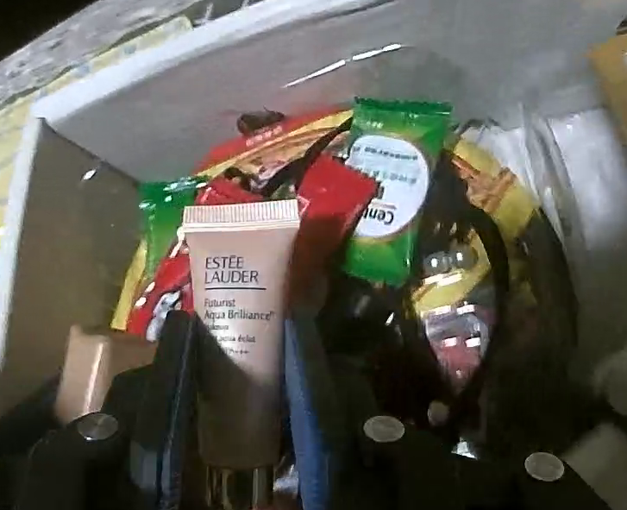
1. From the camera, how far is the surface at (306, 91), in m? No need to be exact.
0.17 m
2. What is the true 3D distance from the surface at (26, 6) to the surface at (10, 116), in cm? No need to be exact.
69 cm
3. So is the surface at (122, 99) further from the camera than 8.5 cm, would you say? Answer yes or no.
yes
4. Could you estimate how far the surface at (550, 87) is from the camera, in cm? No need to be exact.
17 cm
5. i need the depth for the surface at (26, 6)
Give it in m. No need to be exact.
0.85 m
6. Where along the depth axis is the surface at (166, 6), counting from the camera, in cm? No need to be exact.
32 cm
